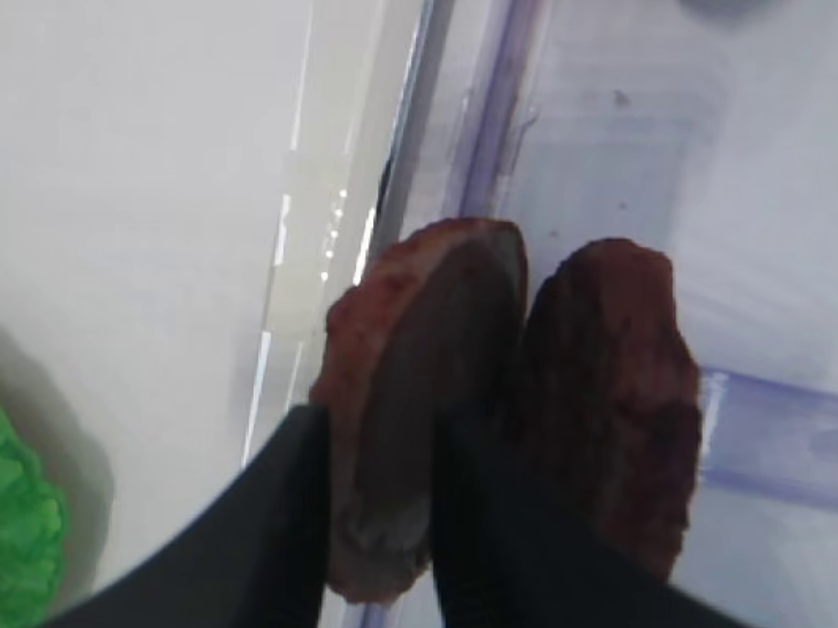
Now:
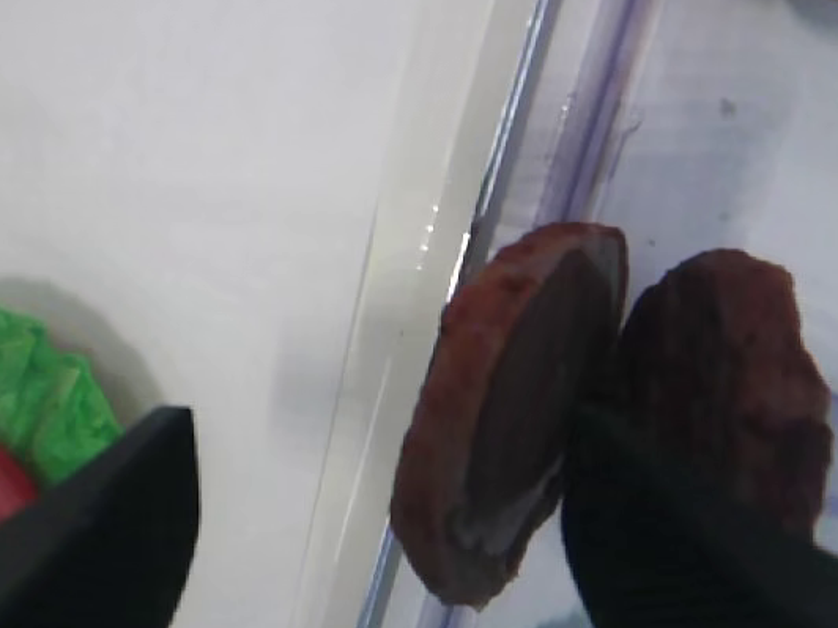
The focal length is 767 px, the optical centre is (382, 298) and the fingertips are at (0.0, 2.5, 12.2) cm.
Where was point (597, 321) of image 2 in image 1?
[496, 315]
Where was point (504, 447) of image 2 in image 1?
[397, 442]
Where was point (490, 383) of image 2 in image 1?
[373, 382]
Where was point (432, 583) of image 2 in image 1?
[333, 582]
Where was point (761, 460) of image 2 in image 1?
[634, 443]
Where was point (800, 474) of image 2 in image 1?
[672, 455]
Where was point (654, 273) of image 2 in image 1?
[553, 264]
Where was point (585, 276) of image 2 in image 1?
[476, 271]
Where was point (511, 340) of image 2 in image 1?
[393, 339]
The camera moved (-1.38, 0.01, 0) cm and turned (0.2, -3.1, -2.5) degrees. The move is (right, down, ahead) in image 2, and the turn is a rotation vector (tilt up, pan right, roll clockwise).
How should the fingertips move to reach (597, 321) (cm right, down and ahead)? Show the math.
Same point in image 1: (496, 315)
Lens distortion: small
Corrected for the turn = (496, 315) rotated by (-0.2, 3.1, 2.5) degrees = (538, 324)
Disparity in x = 538 - 597 = -59 px
Pixels from centre = 538 - 382 = 156 px
Depth = (focal length × move right - pixels from centre × move ahead) / disparity = (767 × (-1.38) - 156 × 0) / (-59) = (-1058.46 - 0) / (-59) = -1058.46 / (-59) = 17.9 cm
Right of the camera = (x - centre x) × depth / focal length = (597 - 382) × 17.9 / 767 = 5.0 cm
Down from the camera = (y - centre y) × depth / focal length = (321 - 298) × 17.9 / 767 = 0.5 cm
Offset = (right, down, depth) - fingertips = (5.0, 0.5, 17.9) - (0.0, 2.5, 12.2) = (5.0, -2.0, 5.7) cm
Between the fingers? no
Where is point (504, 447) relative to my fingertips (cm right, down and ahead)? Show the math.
Same point in image 1: (397, 442)
Lens distortion: small
Corrected for the turn = (397, 442) rotated by (-0.2, 3.1, 2.5) degrees = (432, 447)
Disparity in x = 432 - 504 = -72 px
Pixels from centre = 432 - 382 = 50 px
Depth = (focal length × move right - pixels from centre × move ahead) / disparity = (767 × (-1.38) - 50 × 0) / (-72) = (-1058.46 - 0) / (-72) = -1058.46 / (-72) = 14.7 cm
Right of the camera = (x - centre x) × depth / focal length = (504 - 382) × 14.7 / 767 = 2.3 cm
Down from the camera = (y - centre y) × depth / focal length = (447 - 298) × 14.7 / 767 = 2.9 cm
Offset = (right, down, depth) - fingertips = (2.3, 2.9, 14.7) - (0.0, 2.5, 12.2) = (2.3, 0.4, 2.5) cm
Between the fingers? no
